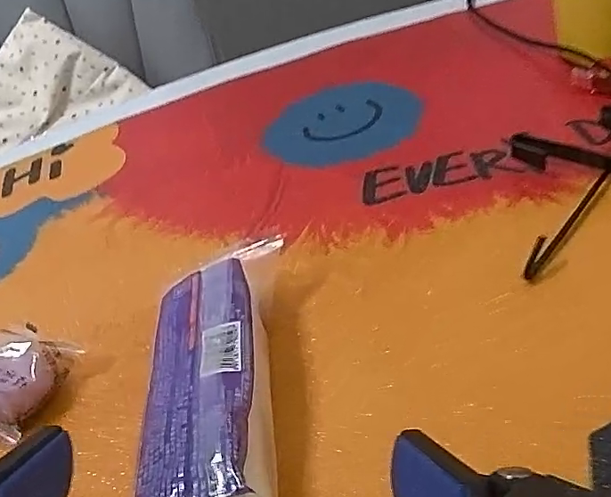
Q1. Please report the distance between the lens and pixel x=130, y=361. No need to be exact.
A1. Around 283mm.

Q2. Depth to pixel x=510, y=248, please. No need to be exact.
A2. Around 279mm.

Q3. Work out how far pixel x=395, y=232 is from the camera's viewpoint. No need to be exact.
A3. Around 306mm.

